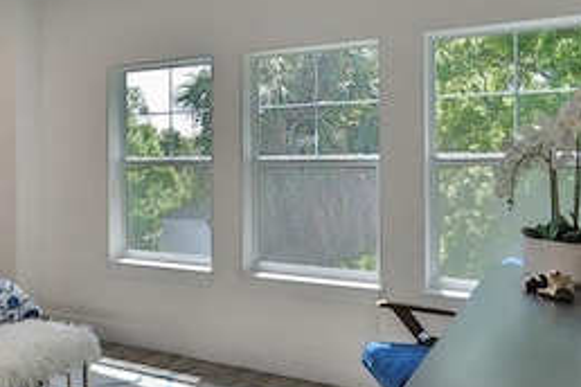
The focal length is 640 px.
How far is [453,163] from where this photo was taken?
153 inches

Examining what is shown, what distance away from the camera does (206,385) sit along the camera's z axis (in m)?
3.92

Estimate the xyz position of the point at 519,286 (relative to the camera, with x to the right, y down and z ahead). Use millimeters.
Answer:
(686, 291, 2266)

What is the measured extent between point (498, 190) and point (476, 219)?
156 cm

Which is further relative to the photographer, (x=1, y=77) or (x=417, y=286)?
(x=1, y=77)

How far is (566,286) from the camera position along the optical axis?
2105mm

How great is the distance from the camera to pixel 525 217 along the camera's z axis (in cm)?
376

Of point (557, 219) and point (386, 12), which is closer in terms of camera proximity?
point (557, 219)

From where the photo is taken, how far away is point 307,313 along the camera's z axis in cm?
413

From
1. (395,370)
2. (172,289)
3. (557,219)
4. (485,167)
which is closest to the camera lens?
(557,219)

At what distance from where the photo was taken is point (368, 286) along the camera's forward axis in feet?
13.2

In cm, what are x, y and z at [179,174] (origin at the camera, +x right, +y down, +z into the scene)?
(-82, -14, 461)

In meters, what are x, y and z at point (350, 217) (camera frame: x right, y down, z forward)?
(0.33, 0.14, 4.14)

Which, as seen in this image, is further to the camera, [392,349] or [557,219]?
[392,349]

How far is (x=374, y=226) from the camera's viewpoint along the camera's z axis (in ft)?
13.4

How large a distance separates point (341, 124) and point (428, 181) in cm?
63

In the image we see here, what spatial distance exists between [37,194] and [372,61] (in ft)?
9.16

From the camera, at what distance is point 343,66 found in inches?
162

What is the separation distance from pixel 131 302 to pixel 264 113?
1.70 m

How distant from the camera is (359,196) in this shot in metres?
4.12

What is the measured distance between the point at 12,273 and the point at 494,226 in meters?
3.38

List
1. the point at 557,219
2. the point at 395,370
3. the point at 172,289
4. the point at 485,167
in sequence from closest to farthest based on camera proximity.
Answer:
the point at 557,219
the point at 395,370
the point at 485,167
the point at 172,289

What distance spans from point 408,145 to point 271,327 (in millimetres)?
1417
